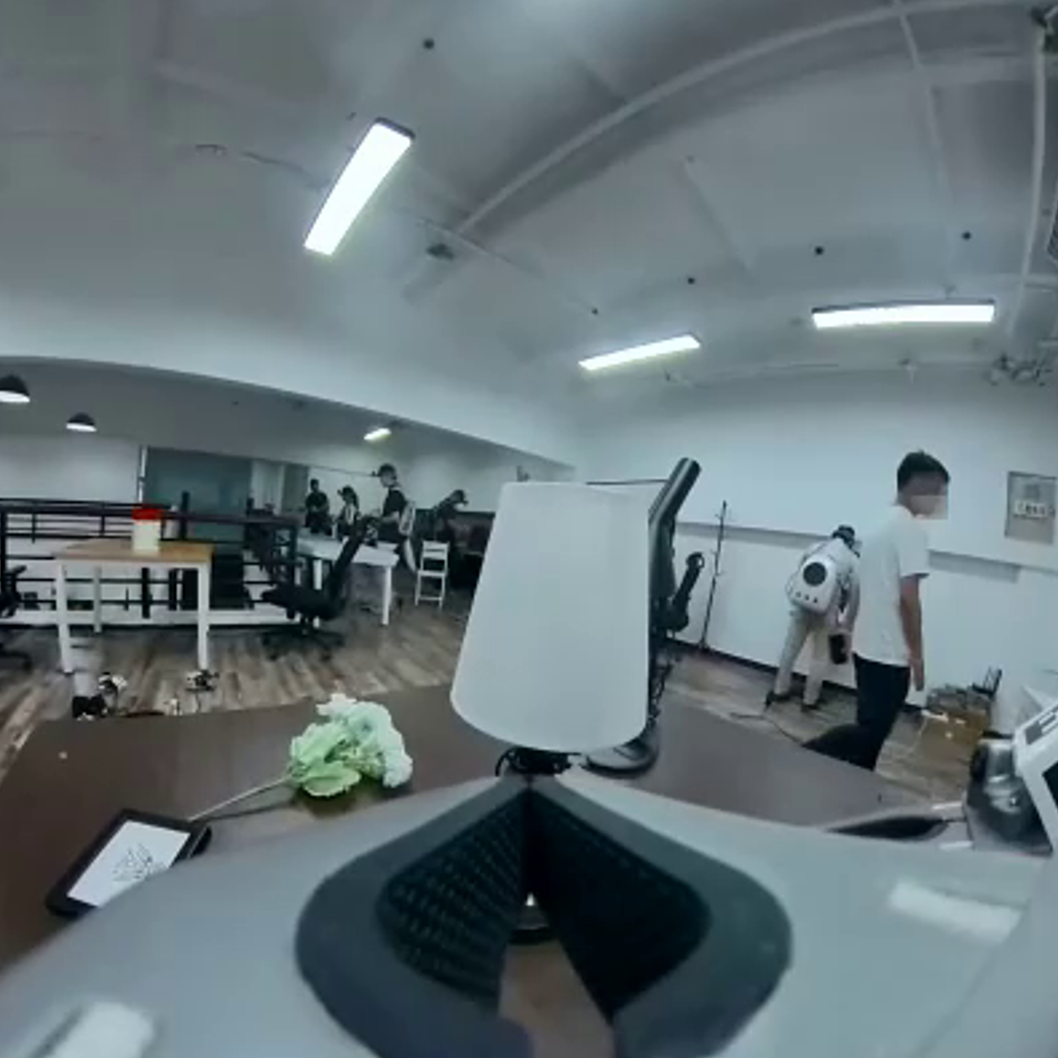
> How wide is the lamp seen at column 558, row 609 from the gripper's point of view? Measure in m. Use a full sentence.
The span of the lamp seen at column 558, row 609 from edge to edge is 0.121 m.
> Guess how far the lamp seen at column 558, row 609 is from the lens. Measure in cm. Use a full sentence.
Relative to the camera, the lamp seen at column 558, row 609 sits at a depth of 25.1 cm.
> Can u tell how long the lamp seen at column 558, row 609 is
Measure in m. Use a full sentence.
Based on the photo, the length of the lamp seen at column 558, row 609 is estimated at 0.171 m.
